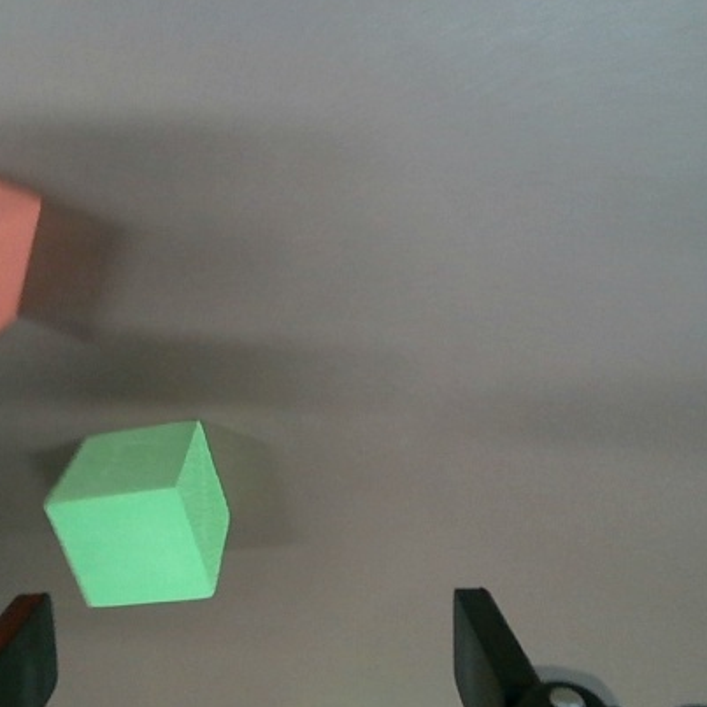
the green block physical width: 8.1 cm
sensor-to-green block distance: 28.7 cm
